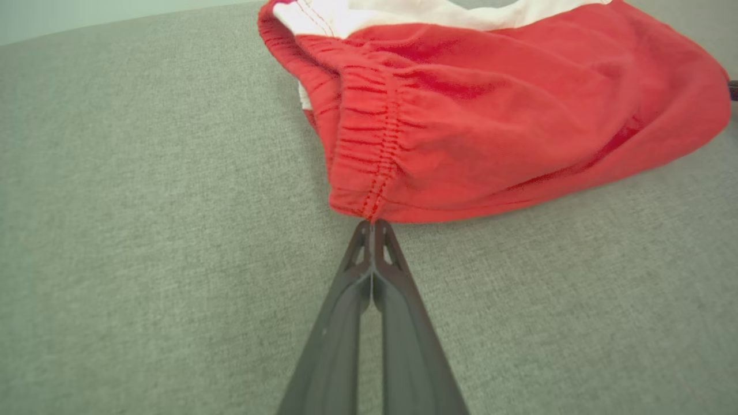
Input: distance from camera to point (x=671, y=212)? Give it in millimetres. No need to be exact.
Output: 141 mm
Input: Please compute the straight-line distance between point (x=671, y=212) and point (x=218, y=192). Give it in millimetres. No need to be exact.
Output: 232 mm
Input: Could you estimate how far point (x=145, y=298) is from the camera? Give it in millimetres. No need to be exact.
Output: 110 mm
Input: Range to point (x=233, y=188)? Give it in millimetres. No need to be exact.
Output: 134 mm
